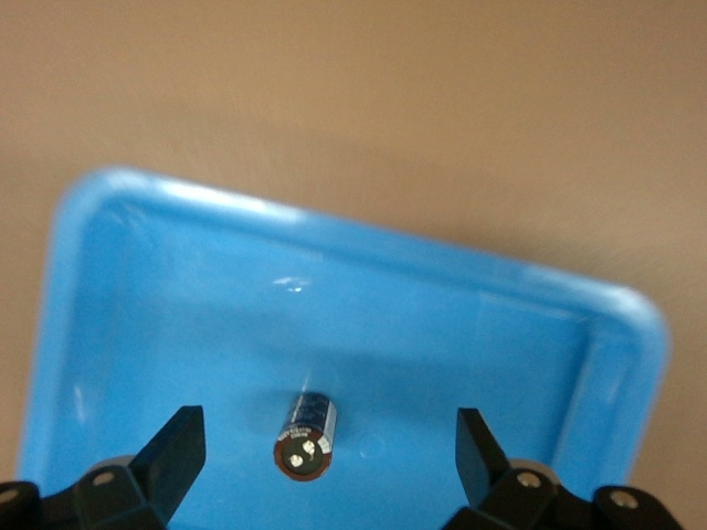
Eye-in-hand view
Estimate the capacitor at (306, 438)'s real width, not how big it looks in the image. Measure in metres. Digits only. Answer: 0.026
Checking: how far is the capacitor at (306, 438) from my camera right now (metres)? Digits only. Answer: 0.202
